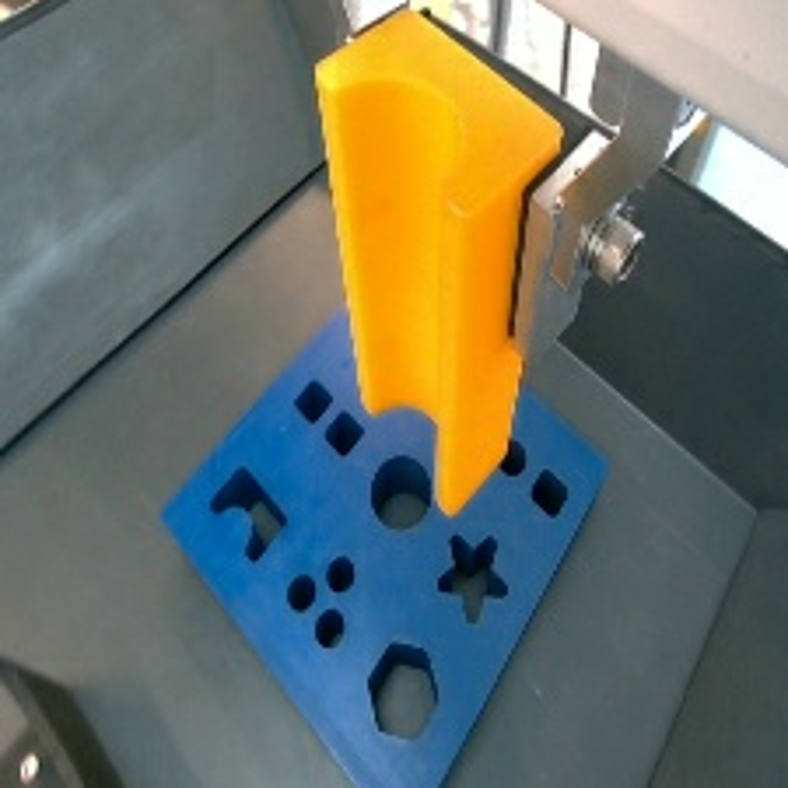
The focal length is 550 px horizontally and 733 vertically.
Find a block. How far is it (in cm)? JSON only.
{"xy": [390, 621], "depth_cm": 34.8}
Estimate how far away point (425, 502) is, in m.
0.43
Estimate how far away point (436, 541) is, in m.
0.37
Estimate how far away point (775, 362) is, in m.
0.38
